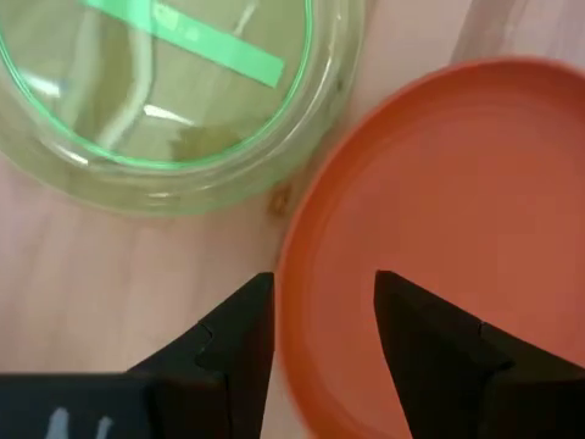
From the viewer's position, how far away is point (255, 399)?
84 mm

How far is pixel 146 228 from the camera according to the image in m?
0.165

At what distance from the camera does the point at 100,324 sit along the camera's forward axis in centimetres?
16.6

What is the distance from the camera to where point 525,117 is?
7.30 inches

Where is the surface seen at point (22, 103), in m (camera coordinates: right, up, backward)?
(-0.103, 0.045, -0.148)

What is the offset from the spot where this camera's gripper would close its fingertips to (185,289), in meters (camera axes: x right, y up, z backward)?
(-0.055, -0.011, -0.063)

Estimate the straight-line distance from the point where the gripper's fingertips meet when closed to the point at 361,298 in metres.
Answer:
0.083

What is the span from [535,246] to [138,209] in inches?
7.69

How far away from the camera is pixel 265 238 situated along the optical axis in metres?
0.177

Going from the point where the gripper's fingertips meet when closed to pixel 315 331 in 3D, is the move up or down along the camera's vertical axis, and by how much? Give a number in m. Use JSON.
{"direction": "down", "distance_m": 0.031}

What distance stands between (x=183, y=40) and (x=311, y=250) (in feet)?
0.335

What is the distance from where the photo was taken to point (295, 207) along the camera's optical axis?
0.584 feet

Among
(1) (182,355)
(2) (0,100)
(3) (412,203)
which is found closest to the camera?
(1) (182,355)

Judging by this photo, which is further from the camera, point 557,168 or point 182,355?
point 557,168

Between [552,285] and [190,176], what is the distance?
0.639 ft

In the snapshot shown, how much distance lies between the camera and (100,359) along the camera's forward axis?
0.552ft

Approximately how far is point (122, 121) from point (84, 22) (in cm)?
3.9

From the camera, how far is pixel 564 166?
19.8 centimetres

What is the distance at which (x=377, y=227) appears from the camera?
184 millimetres

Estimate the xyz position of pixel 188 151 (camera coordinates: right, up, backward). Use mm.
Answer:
(-44, 28, -165)

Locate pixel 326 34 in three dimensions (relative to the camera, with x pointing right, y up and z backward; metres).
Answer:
(0.014, 0.080, -0.171)

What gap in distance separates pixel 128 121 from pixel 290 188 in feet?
0.238

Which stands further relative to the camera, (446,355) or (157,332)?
(157,332)

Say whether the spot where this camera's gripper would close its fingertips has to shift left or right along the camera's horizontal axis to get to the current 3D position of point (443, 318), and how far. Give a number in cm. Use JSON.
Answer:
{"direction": "right", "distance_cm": 2.0}

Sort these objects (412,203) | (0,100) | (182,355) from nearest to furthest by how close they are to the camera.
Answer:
(182,355)
(0,100)
(412,203)

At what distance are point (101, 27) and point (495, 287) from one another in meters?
0.216

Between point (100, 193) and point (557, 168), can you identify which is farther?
point (557, 168)
